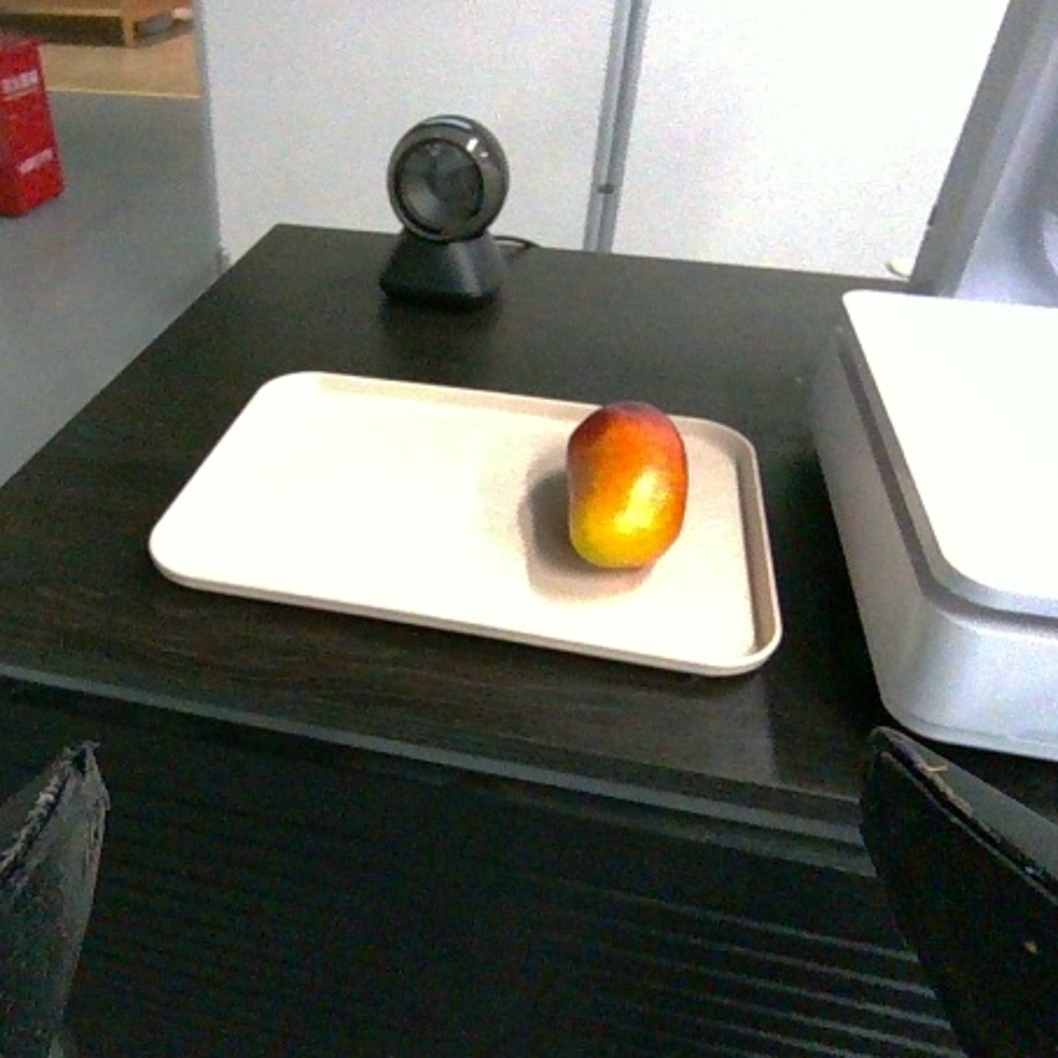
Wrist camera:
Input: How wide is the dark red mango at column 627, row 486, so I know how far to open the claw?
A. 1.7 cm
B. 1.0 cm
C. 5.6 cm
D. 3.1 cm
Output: C
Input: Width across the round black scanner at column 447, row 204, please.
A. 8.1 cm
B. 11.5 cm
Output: A
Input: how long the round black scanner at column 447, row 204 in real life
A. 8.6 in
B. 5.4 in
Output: B
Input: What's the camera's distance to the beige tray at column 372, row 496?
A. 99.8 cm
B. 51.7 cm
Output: B
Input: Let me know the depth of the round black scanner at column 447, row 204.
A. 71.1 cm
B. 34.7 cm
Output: A
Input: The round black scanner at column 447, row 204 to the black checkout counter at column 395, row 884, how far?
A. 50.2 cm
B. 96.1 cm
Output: A
